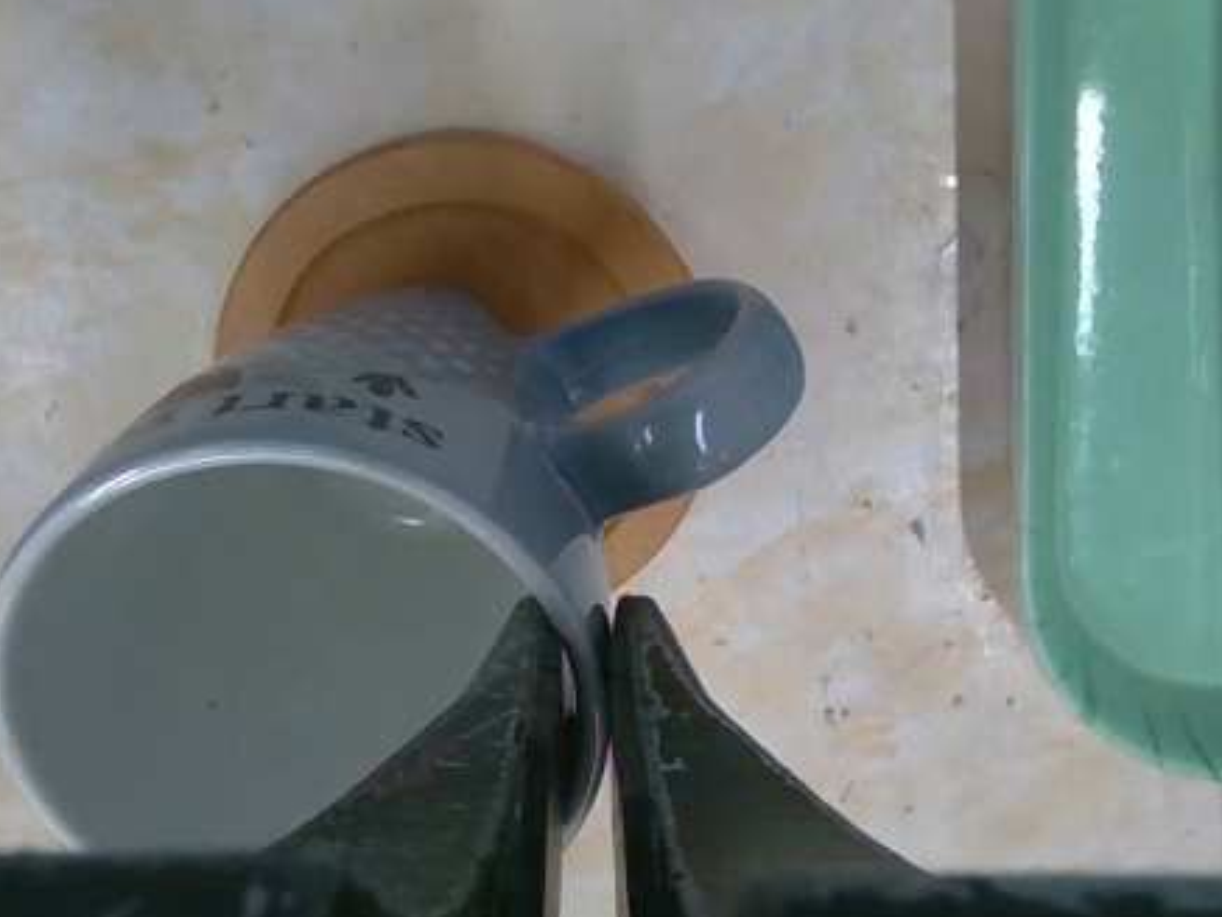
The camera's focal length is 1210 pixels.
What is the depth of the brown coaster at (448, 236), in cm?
21.2
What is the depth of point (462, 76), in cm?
20.4
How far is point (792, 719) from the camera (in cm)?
23.9
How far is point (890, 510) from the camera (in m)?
0.225
